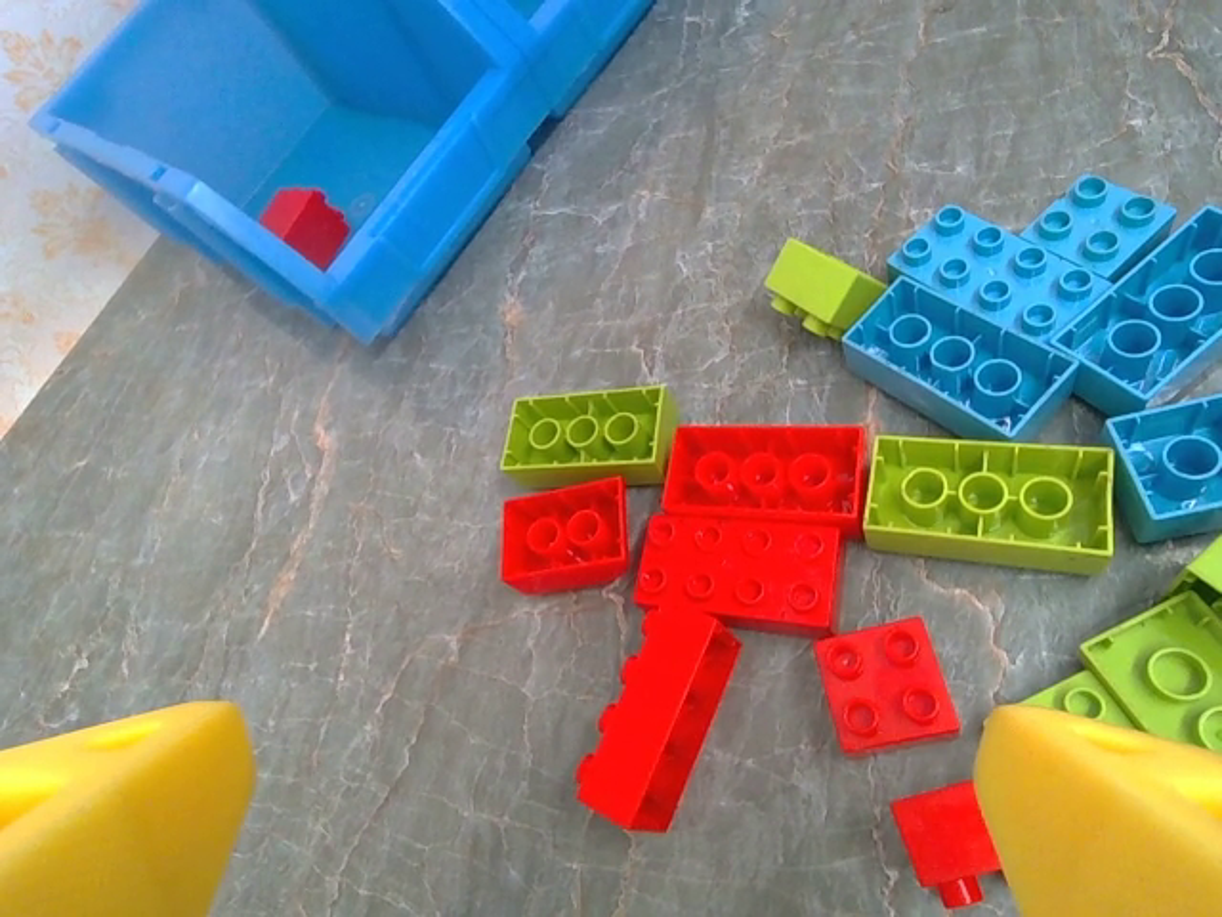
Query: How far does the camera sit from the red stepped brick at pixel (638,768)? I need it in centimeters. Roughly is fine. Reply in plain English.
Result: The red stepped brick at pixel (638,768) lies at roughly 21 cm from the camera.
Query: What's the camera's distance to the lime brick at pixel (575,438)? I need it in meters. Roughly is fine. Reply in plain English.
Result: Relative to the camera, the lime brick at pixel (575,438) sits at a depth of 0.29 m.
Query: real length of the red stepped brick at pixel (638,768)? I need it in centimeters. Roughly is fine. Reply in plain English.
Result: The longest visible dimension of the red stepped brick at pixel (638,768) is 6 cm.
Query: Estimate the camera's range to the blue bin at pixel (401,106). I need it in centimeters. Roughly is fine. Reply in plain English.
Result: Relative to the camera, the blue bin at pixel (401,106) sits at a depth of 45 cm.
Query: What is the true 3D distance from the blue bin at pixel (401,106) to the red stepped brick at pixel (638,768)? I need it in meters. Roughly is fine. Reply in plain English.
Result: Measured in 3D, the distance from the blue bin at pixel (401,106) to the red stepped brick at pixel (638,768) is 0.41 m.
